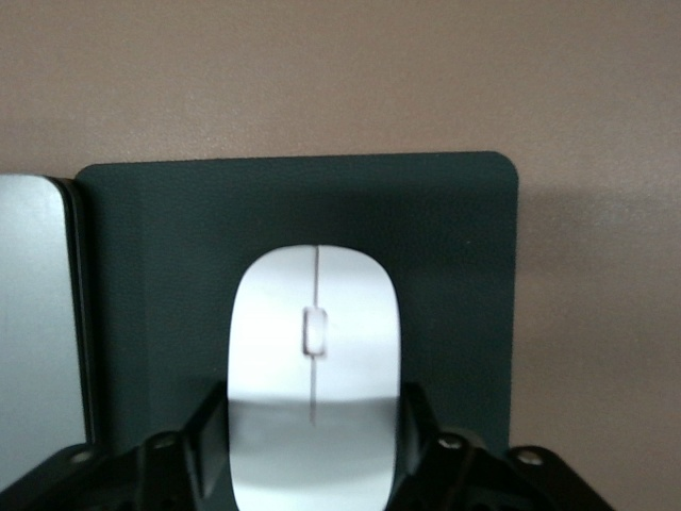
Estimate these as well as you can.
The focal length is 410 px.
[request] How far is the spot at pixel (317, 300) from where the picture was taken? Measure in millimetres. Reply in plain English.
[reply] Its depth is about 138 mm.
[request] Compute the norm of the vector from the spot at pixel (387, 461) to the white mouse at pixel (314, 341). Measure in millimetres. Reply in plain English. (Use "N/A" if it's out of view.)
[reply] It's about 49 mm.
